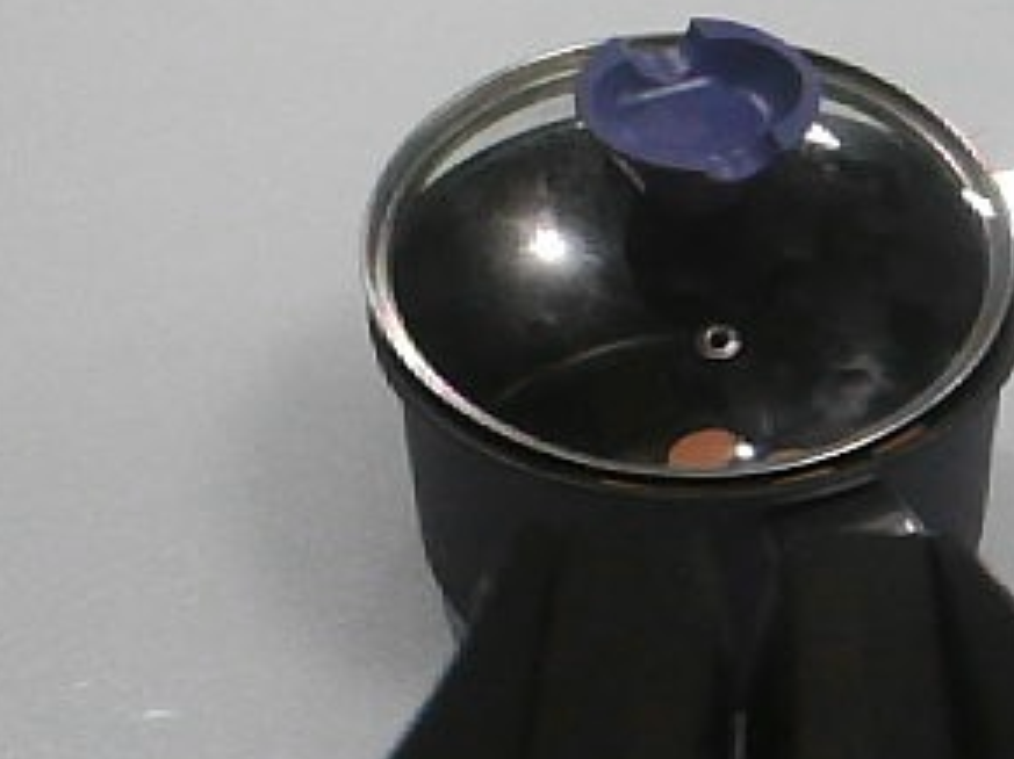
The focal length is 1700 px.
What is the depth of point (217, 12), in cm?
73.9
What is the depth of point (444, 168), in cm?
47.8
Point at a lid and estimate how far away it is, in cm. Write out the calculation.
Pixel: (674, 255)
Edge pixels: (374, 323), (998, 193)
Size in pixels = sqrt((998 - 374)**2 + (323 - 193)**2) = 637 px
Actual size ~ 16.9 cm
Distance = focal length * actual size / size in pixels = 1700 * 16.9 / 637 = 45.1 cm
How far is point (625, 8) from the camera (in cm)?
74.5
